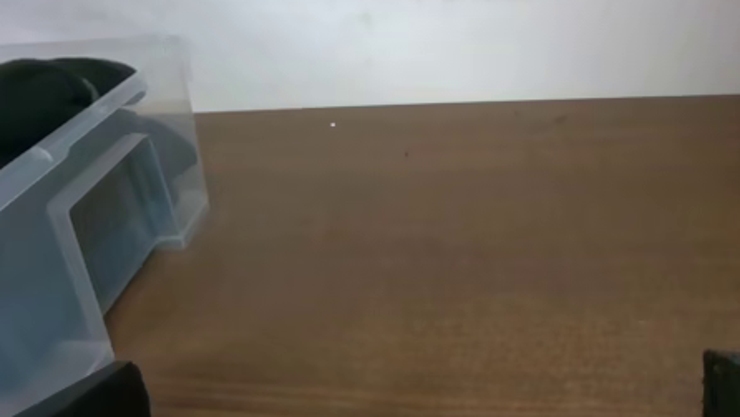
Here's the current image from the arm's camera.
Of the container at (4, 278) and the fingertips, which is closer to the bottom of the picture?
the fingertips

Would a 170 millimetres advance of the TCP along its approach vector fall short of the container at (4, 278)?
no

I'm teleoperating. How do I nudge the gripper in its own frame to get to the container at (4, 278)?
left by 0.179 metres, down by 0.062 metres, forward by 0.127 metres

